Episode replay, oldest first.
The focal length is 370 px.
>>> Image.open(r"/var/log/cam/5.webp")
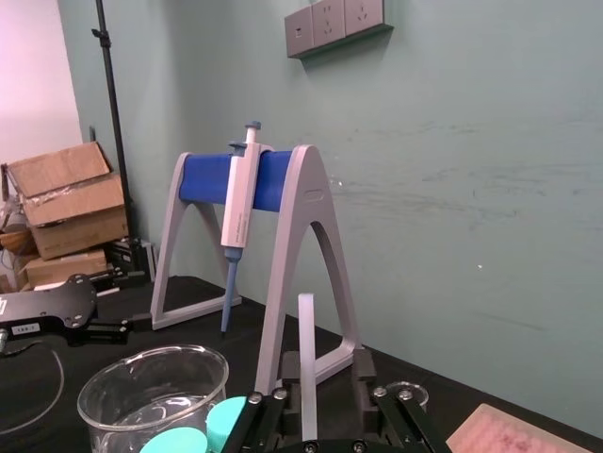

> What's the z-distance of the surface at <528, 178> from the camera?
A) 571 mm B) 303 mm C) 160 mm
A) 571 mm
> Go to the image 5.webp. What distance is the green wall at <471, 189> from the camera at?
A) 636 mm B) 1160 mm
A) 636 mm
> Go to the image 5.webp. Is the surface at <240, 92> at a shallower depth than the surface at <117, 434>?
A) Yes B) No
B) No
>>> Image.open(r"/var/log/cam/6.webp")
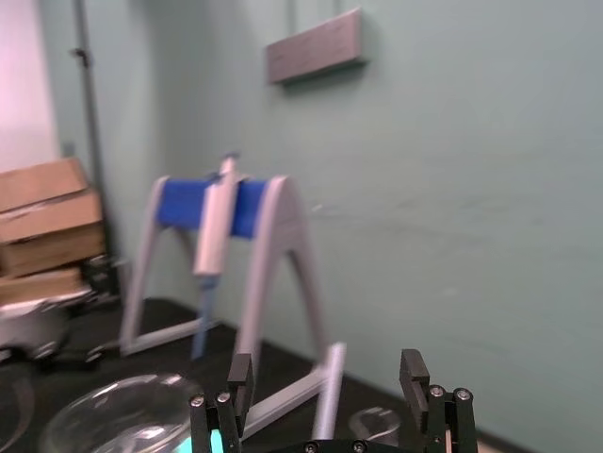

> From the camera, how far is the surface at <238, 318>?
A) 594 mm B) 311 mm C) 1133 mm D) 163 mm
C) 1133 mm
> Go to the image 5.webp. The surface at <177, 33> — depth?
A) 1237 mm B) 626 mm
A) 1237 mm
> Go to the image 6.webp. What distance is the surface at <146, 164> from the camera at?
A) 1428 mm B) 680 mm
A) 1428 mm
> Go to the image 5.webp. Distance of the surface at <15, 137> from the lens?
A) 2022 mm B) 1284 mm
A) 2022 mm
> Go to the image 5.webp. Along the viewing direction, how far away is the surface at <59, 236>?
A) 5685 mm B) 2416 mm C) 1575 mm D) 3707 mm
C) 1575 mm
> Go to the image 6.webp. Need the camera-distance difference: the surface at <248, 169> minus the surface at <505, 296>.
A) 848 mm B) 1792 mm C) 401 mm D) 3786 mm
C) 401 mm
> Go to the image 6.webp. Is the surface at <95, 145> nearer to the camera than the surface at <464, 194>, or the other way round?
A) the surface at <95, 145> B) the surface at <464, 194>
B) the surface at <464, 194>
